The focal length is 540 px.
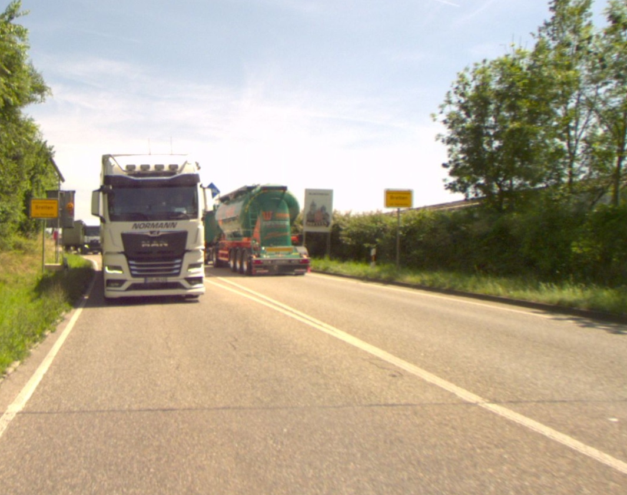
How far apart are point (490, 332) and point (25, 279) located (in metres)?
15.6

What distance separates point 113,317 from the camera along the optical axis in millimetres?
10791

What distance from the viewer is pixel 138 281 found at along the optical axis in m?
11.9

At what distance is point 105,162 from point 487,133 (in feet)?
42.4

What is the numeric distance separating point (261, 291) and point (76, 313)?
7288 mm

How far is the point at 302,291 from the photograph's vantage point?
1785cm

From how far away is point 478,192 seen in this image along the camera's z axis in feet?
68.3

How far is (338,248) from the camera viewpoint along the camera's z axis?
31675mm

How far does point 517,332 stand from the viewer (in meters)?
10.5

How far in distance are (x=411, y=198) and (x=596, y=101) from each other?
18.1 ft

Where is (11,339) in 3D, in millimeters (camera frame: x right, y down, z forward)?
(-4325, 1360, 6866)

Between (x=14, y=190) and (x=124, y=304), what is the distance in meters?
9.49

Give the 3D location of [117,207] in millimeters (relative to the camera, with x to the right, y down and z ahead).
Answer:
(-5000, -1020, 12880)

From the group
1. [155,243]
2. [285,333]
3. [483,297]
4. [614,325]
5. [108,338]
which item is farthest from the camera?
[483,297]

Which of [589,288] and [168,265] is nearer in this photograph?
[168,265]

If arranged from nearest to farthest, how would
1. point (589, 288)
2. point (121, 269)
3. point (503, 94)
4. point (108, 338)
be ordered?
point (108, 338) → point (121, 269) → point (589, 288) → point (503, 94)

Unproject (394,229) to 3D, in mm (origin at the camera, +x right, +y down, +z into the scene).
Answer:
(2990, -793, 25179)

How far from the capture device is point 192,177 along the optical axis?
14.4m

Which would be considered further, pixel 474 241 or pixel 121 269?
pixel 474 241

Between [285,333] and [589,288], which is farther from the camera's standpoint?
[589,288]

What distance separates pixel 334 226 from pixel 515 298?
1696cm

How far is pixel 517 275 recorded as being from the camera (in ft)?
62.3

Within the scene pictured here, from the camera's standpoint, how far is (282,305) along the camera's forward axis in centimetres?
1361
